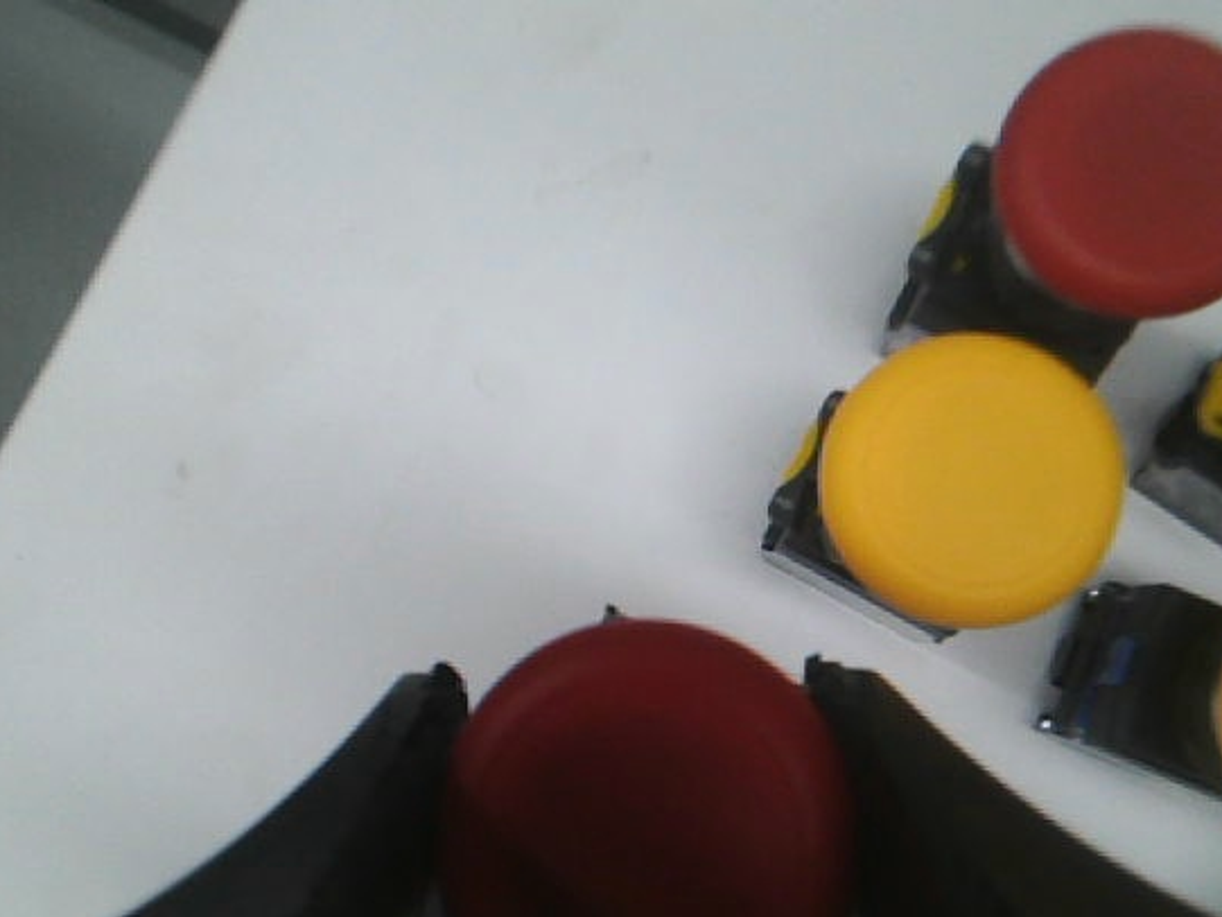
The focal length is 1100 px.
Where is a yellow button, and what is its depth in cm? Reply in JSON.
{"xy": [972, 479], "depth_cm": 14.2}
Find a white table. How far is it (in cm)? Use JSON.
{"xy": [425, 339], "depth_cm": 22.6}
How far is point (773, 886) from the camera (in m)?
0.10
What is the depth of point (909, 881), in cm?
9.1
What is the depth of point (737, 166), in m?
0.23
